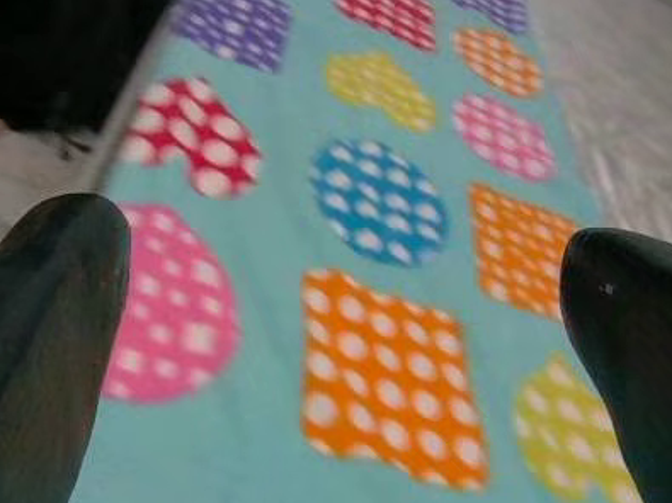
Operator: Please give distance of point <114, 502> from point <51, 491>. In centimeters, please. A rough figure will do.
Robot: It comes to 30 centimeters.
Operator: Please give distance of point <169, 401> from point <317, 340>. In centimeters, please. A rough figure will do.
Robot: It comes to 11 centimeters.
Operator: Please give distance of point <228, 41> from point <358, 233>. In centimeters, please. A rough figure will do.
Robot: It comes to 23 centimeters.
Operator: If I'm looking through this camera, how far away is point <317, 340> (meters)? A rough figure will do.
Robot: Roughly 0.47 meters from the viewpoint.
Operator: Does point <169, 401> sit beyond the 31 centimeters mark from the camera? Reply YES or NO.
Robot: YES
